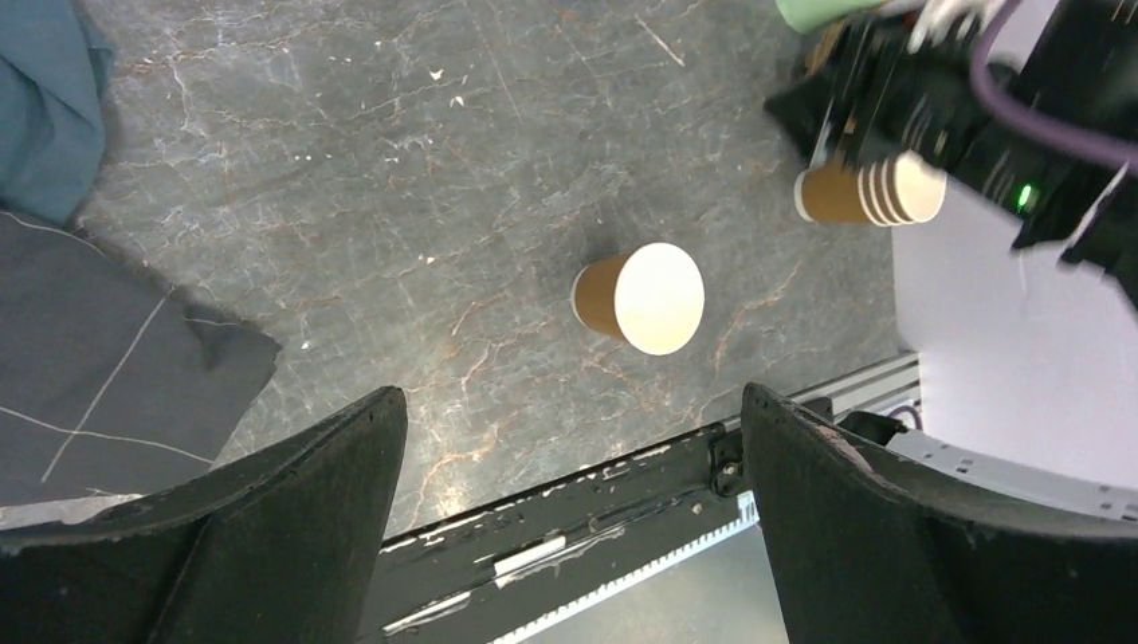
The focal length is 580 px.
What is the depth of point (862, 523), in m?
0.08
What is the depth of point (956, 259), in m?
0.76
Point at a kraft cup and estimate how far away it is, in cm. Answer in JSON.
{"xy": [638, 289], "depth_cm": 44.8}
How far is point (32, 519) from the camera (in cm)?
33.8
